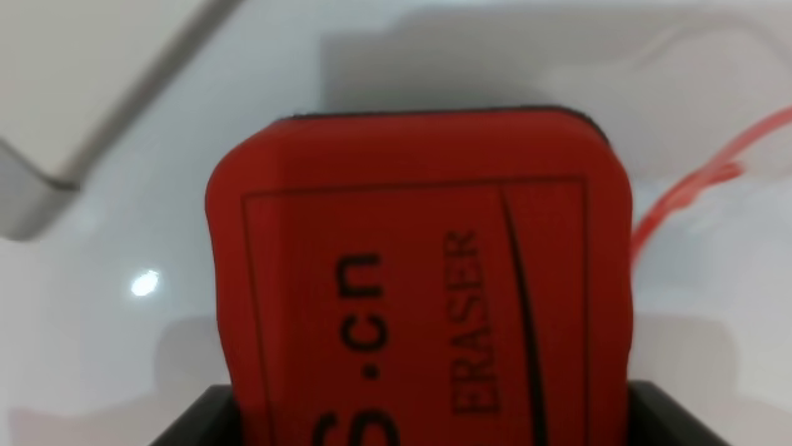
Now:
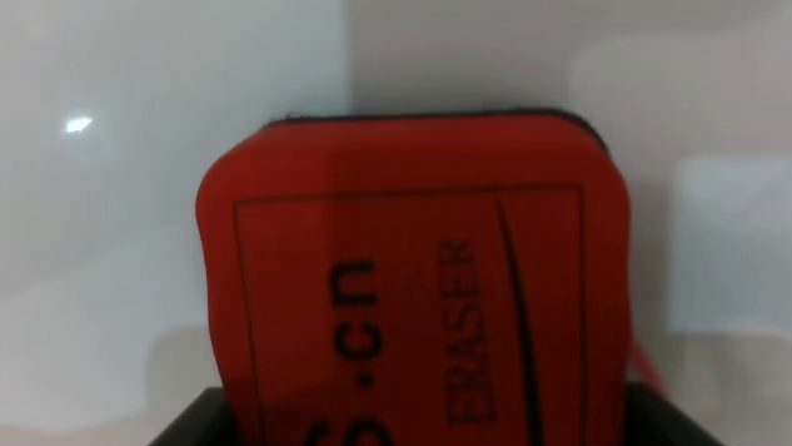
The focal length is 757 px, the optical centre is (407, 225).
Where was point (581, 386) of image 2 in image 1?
moved
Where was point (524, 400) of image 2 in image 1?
moved
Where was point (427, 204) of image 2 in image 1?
moved
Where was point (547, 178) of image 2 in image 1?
moved
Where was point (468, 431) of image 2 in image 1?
moved
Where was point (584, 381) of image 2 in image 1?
moved
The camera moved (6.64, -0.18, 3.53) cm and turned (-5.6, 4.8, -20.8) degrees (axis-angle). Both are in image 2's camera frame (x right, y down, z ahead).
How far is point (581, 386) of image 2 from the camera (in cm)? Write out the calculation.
Same point in image 1: it moved, so can't triangulate
Estimated depth: about 9.4 cm
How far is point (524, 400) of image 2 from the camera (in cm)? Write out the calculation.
Same point in image 1: it moved, so can't triangulate
Estimated depth: about 9.4 cm
